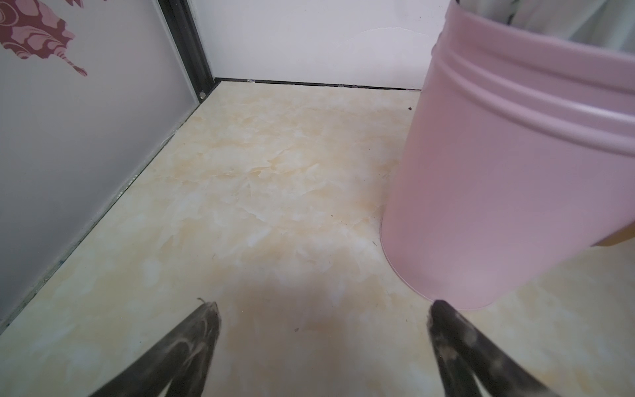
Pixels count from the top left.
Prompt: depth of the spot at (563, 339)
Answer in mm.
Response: 154 mm

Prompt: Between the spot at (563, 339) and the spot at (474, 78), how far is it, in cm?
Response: 19.0 cm

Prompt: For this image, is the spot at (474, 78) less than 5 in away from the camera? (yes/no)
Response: yes

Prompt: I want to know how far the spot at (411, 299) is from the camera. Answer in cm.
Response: 16.9 cm

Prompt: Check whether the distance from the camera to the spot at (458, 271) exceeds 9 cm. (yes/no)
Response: yes

